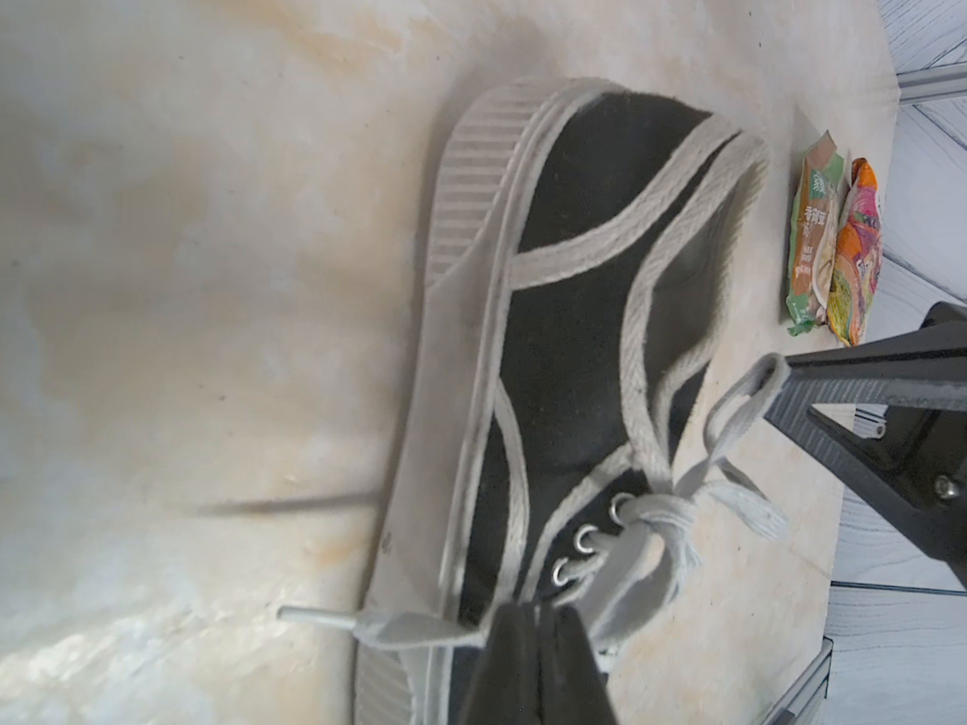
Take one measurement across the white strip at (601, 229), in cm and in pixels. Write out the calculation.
Actual size ≈ 6.7 cm
Edge pixels: (519, 289), (739, 131)
Size in the image = sqrt((739 - 519)^2 + (289 - 131)^2) = 271 px
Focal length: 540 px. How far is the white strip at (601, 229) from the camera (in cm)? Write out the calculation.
Depth = focal length * actual size / size in the image = 540 * 6.7 / 271 = 13.4 cm
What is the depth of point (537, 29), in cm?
19.0
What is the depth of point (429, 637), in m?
0.120
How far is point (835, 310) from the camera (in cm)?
49.2
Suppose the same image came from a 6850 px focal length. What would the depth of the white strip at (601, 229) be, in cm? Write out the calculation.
Depth = focal length * actual size / size in the image = 6850 * 6.7 / 271 = 169.4 cm
